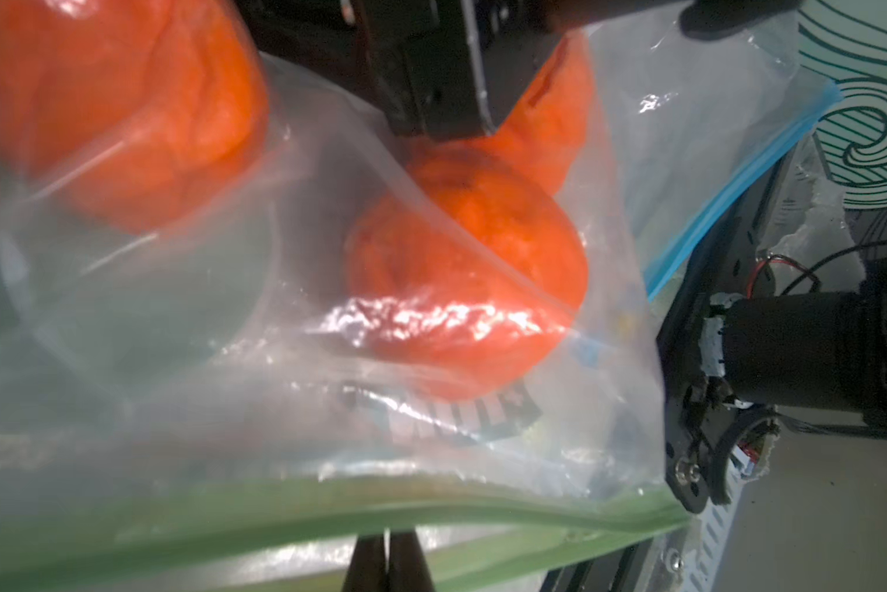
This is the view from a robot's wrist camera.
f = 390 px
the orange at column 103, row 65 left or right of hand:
left
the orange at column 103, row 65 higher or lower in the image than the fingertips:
higher
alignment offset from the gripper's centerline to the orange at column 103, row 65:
5.1 cm left; 9.3 cm up
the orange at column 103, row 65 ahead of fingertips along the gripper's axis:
1.9 cm
